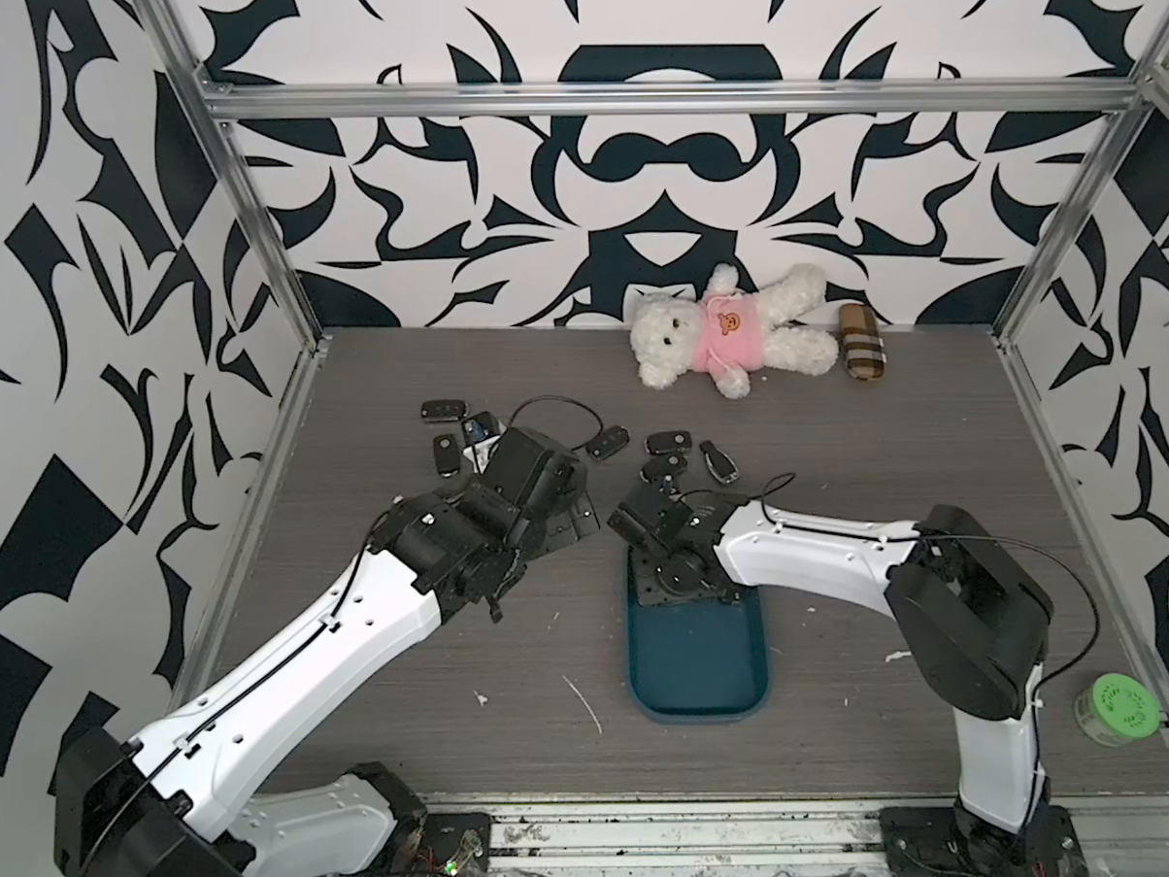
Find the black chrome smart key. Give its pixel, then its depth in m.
(718, 461), 1.051 m
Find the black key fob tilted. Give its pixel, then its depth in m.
(605, 443), 1.063 m
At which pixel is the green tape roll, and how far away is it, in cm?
(1115, 710), 80.5 cm
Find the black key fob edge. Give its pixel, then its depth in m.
(657, 444), 1.065 m
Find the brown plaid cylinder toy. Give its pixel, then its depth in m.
(864, 351), 1.160 m
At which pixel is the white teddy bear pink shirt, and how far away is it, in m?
(731, 333), 1.112 m
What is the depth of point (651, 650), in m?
0.879
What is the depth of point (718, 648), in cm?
88.2
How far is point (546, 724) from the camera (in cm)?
84.0
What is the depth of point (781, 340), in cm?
111.5
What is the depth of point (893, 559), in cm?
52.8
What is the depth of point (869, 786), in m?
0.806
